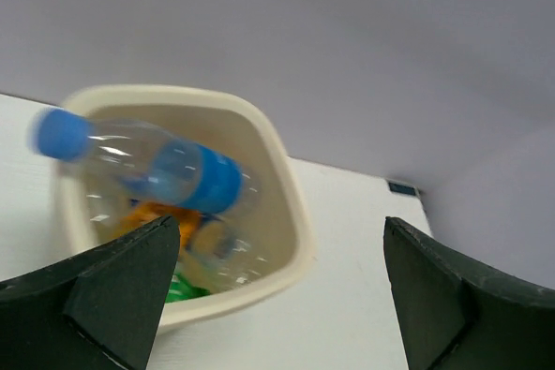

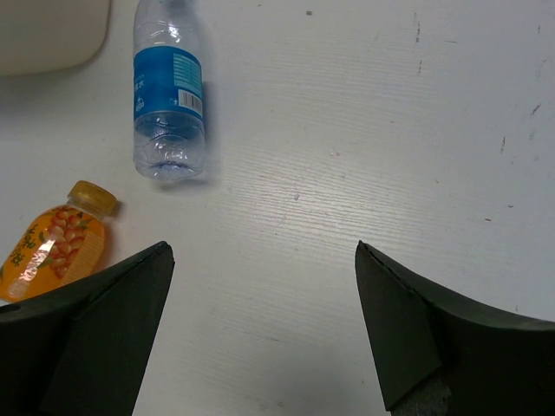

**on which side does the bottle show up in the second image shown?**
Left

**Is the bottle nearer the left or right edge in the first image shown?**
Left

